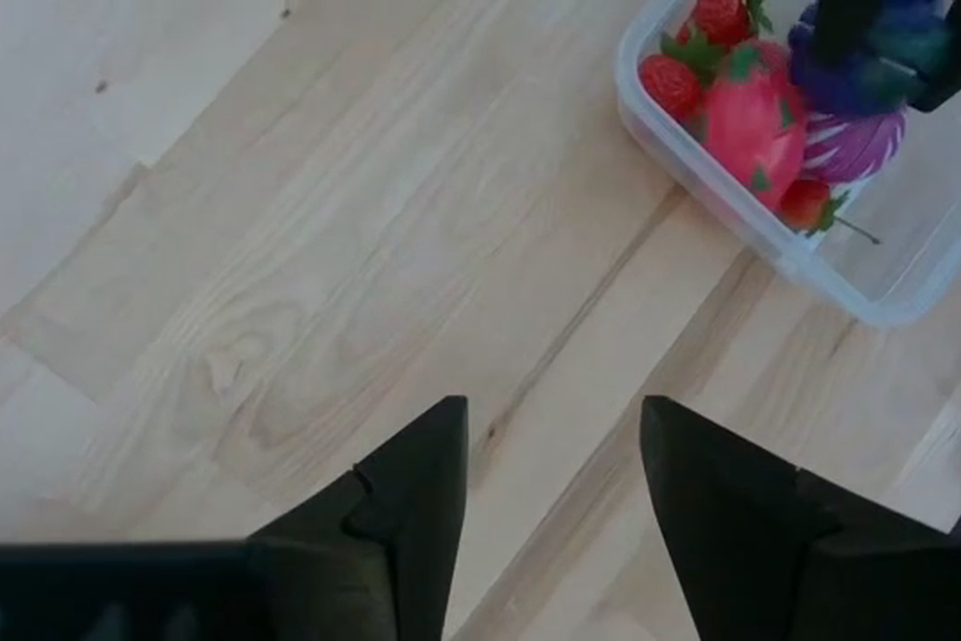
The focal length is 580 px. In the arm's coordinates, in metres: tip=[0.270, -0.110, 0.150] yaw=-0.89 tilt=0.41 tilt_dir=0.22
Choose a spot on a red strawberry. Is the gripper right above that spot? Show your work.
Red strawberry: pixel (670, 81)
Going straight down, the gripper lands at: (466, 373)
Gap right in the image ≈ 0.086 m
Gap up in the image ≈ 0.126 m
Image right, in the arm's axes = (cos(yaw), sin(yaw)) = (cos(-0.89), sin(-0.89)) = (0.629, -0.777)
Image up, in the arm's axes = (-sin(yaw), cos(yaw)) = (0.777, 0.629)
Move = gap right * image right + gap up * image up = 0.086 * (0.629, -0.777) + 0.126 * (0.777, 0.629) = (0.152, 0.012) m
New position = tip + move = (0.270, -0.110) + (0.152, 0.012) = (0.422, -0.098) m
Length of the move = sqrt(0.152^2 + 0.012^2) = 0.152 m
Lined up (within 0.02 m)? 0.152 >= 0.02, so no
